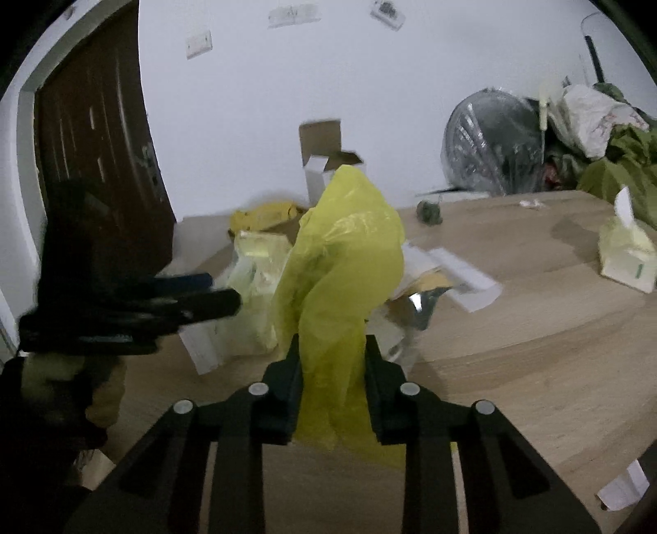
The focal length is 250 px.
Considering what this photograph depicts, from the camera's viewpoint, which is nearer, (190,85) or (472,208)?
(472,208)

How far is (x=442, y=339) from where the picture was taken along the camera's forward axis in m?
0.211

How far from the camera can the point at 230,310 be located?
0.493 ft

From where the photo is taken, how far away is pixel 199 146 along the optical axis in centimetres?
65.8

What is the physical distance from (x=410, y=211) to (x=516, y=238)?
0.849 feet

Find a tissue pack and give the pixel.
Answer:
(624, 255)

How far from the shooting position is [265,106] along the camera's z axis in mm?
640

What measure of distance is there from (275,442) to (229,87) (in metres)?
0.877

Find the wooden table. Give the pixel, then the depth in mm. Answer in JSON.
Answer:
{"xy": [534, 321], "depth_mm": 188}

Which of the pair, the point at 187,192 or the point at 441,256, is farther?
the point at 187,192

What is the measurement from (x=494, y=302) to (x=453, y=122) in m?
0.767

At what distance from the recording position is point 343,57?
59.0 cm

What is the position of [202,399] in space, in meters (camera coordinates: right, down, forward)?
(-0.127, 0.123, 0.197)

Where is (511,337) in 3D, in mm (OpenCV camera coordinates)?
(166, 60, 184)

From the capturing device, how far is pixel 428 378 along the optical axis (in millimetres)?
179

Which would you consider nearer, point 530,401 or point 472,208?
point 530,401

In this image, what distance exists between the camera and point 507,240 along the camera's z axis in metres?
0.333

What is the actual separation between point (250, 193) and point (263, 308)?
0.657 meters

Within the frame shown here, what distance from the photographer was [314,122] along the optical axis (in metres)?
0.435
